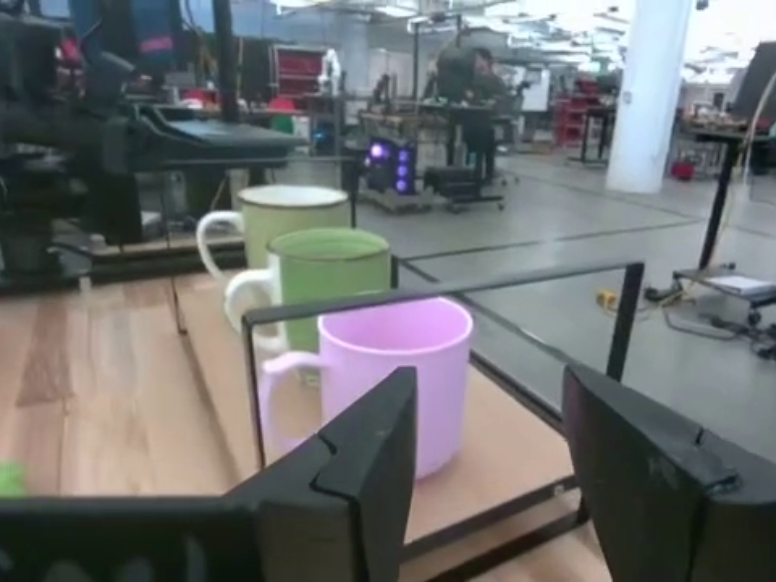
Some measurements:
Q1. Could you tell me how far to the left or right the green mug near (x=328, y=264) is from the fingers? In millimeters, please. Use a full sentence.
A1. The left/right displacement of the green mug near (x=328, y=264) relative to the tool tip is 84 millimeters left.

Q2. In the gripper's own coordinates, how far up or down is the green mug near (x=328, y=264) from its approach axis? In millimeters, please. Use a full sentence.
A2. For the arm to point straight at the green mug near (x=328, y=264), its up/down shift in the end effector's frame is 48 millimeters down.

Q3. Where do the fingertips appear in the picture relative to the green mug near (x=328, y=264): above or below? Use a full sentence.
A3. In the picture, the fingertips are below the green mug near (x=328, y=264).

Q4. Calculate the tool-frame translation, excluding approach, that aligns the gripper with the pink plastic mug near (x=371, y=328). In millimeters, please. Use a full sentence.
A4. To center the pink plastic mug near (x=371, y=328) on the tool axis, the gripper moves 51 millimeters left and 72 millimeters down.

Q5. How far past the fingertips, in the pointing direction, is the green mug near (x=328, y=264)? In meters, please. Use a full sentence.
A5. Measured along the approach axis, the fingertips are short of the green mug near (x=328, y=264) by 0.236 meters.

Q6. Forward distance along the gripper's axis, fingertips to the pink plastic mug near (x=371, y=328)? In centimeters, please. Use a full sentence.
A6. The fingertips would draw level with the pink plastic mug near (x=371, y=328) after a forward move of 18.7 centimeters.

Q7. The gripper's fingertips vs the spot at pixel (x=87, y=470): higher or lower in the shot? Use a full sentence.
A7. In the shot, the gripper's fingertips appear higher than the spot at pixel (x=87, y=470).

